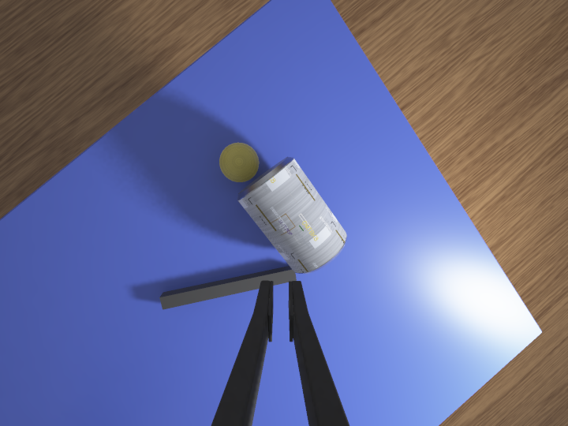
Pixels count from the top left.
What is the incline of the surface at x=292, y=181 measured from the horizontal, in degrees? 29°
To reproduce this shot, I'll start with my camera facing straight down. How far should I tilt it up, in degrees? 12°
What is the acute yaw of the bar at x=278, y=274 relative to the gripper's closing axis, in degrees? 9°
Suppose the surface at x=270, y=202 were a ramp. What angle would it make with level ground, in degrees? 19°
